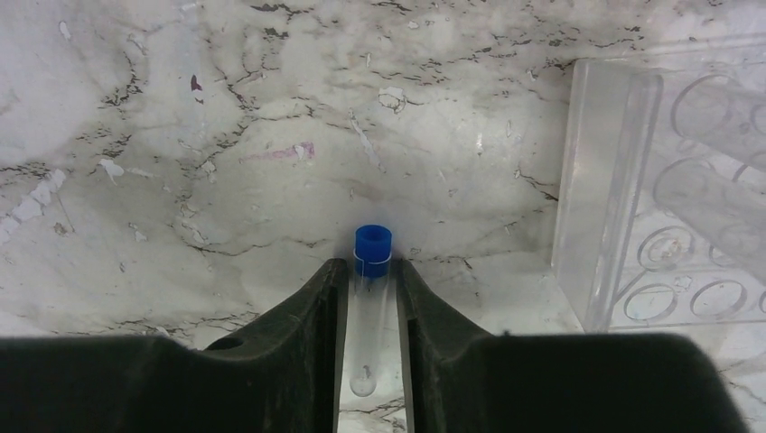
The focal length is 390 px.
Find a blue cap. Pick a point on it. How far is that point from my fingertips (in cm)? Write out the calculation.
Where the fingertips would meet: pixel (371, 268), depth ≈ 14.9 cm
Blue cap: pixel (373, 234), depth ≈ 14.1 cm
Forward = object depth - fingertip depth = 14.1 - 14.9 = -0.8 cm
Right of the fingertips ≈ 0.1 cm
Down from the fingertips ≈ -1.3 cm
Straight-line distance = sqrt(forward^2 + right^2 + down^2) = sqrt((-0.8)^2 + 0.1^2 + (-1.3)^2) = 1.5 cm
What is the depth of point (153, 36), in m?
0.12
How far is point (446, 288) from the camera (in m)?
0.15
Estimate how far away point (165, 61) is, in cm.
11.8
